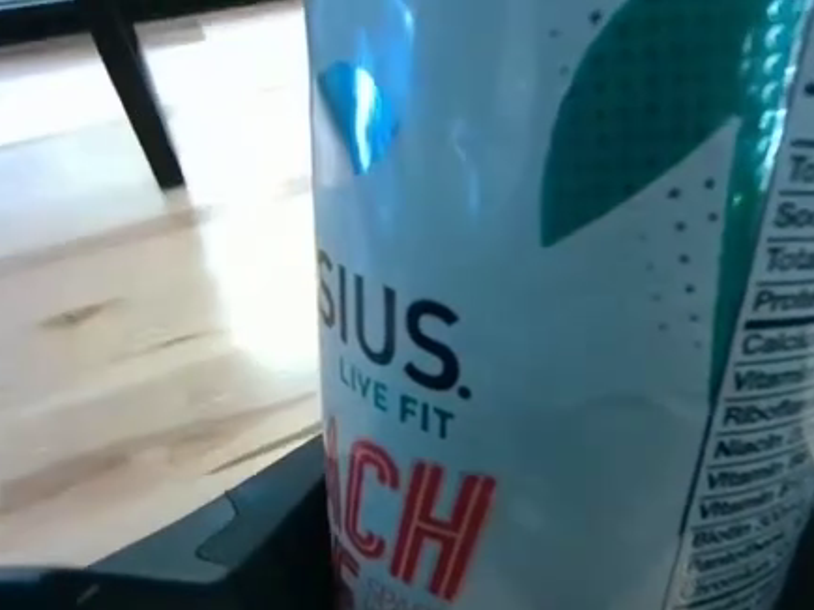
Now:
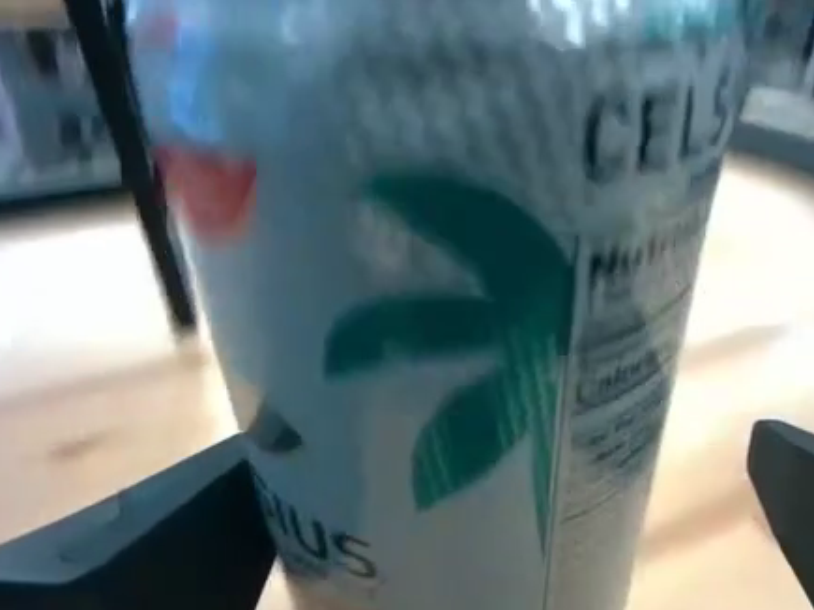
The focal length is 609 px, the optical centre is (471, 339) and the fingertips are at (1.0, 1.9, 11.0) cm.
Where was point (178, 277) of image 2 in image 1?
[159, 125]
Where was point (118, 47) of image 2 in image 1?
out of view
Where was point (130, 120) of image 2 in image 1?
out of view
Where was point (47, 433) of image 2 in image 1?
[42, 301]
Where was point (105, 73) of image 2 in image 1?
out of view
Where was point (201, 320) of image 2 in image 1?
[189, 173]
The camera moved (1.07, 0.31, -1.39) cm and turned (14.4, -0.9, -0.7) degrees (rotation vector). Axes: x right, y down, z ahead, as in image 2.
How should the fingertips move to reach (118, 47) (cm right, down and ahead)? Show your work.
Match in image 1: out of view, so can't triangulate
Estimated depth ≈ 22.2 cm
Right of the camera ≈ -13.0 cm
Down from the camera ≈ -10.8 cm
Offset = (right, down, depth) − fingertips = (-13.0, -10.8, 22.2) − (1.0, 1.9, 11.0) = (-14.0, -12.7, 11.2) cm
Between the fingers? no
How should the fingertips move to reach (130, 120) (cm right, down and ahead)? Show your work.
Match in image 1: out of view, so can't triangulate
Estimated depth ≈ 23.4 cm
Right of the camera ≈ -13.3 cm
Down from the camera ≈ -8.5 cm
Offset = (right, down, depth) − fingertips = (-13.3, -8.5, 23.4) − (1.0, 1.9, 11.0) = (-14.3, -10.4, 12.4) cm
Between the fingers? no
